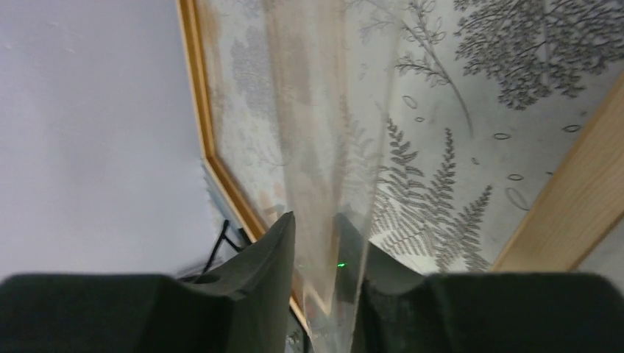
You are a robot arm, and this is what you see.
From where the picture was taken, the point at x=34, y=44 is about 16.5 inches away.
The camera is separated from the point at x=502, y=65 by 4.2 inches.
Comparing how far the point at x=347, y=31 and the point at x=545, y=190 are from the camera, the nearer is the point at x=545, y=190.
